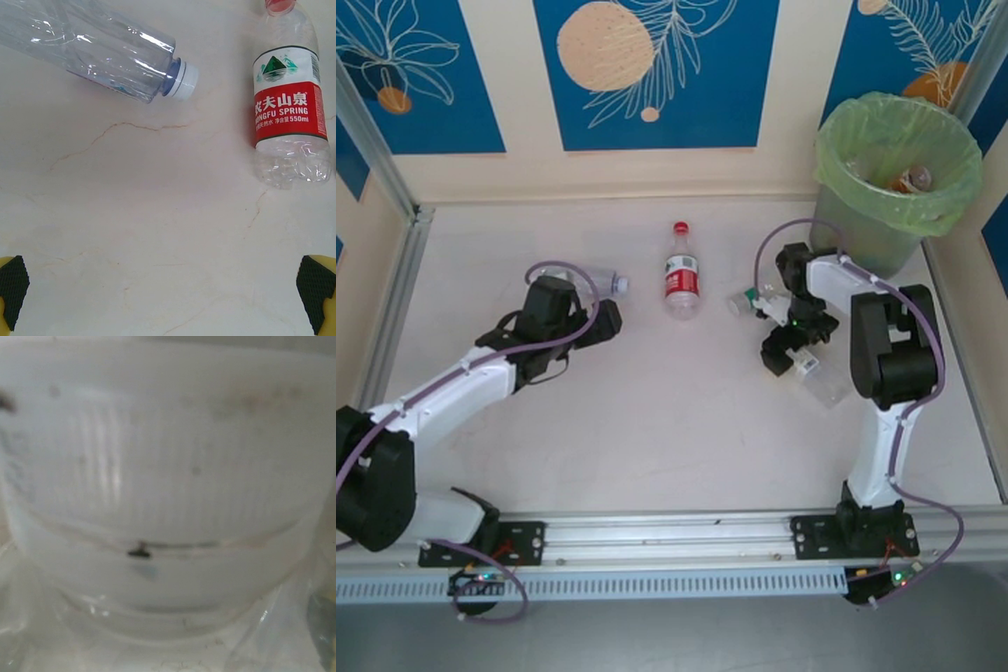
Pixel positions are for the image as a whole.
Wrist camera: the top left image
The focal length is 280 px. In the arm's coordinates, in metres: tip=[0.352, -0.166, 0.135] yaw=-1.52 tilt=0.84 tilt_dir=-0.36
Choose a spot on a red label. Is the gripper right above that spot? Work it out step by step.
Red label: pixel (288, 105)
Where the gripper would land: (93, 261)
Gap right in the image: about 0.155 m
Gap up in the image: about 0.129 m
Image right, in the arm's axes = (cos(yaw), sin(yaw)) = (cos(-1.52), sin(-1.52)) = (0.051, -0.999)
Image up, in the arm's axes = (-sin(yaw), cos(yaw)) = (0.999, 0.051)
Move = gap right * image right + gap up * image up = 0.155 * (0.051, -0.999) + 0.129 * (0.999, 0.051) = (0.137, -0.148) m
Goal = tip + move = (0.352, -0.166) + (0.137, -0.148) = (0.489, -0.314) m
Distance to move = sqrt(0.137^2 + (-0.148)^2) = 0.202 m
Lined up (within 0.02 m)? 0.202 >= 0.02, so no
